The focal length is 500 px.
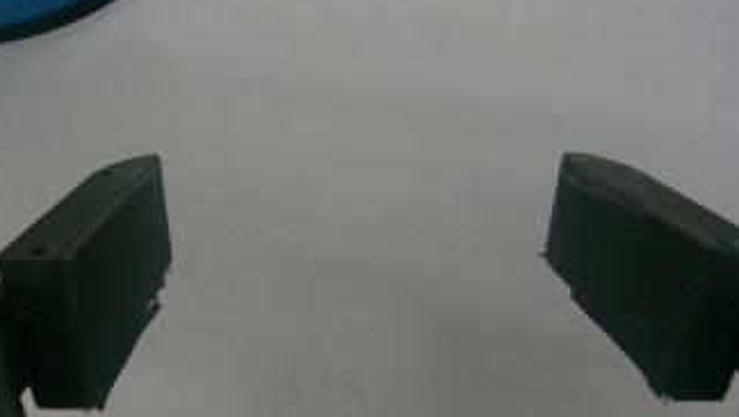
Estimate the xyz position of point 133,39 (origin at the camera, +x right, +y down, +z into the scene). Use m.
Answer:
(-0.096, -0.068, 0.189)

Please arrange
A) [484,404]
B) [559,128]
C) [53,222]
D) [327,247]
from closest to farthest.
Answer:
[53,222], [484,404], [327,247], [559,128]

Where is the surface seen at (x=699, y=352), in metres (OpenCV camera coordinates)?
(0.047, 0.020, 0.076)

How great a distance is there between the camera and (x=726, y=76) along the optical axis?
17.8 cm

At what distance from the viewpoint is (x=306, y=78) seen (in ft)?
0.584

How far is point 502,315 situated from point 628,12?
134 millimetres

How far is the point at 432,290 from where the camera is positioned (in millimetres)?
140

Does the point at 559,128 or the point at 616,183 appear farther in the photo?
the point at 559,128

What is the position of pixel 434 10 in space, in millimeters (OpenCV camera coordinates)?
(25, -79, 196)

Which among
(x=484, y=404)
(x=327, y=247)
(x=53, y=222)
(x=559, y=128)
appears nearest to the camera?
(x=53, y=222)

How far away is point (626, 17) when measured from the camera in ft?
0.634

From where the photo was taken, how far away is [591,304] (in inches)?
3.64

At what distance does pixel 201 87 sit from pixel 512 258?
0.399 ft

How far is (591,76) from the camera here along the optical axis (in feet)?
0.585

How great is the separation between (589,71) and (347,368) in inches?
5.18

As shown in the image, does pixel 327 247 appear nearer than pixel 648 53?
Yes

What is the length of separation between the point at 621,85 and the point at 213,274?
0.149 metres

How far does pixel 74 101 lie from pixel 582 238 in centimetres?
17.5

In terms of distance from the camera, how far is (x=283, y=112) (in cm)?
17.1

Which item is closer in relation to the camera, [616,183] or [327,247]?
[616,183]

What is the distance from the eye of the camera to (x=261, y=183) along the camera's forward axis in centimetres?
15.6

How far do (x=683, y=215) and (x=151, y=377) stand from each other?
123 millimetres

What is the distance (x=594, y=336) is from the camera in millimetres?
134
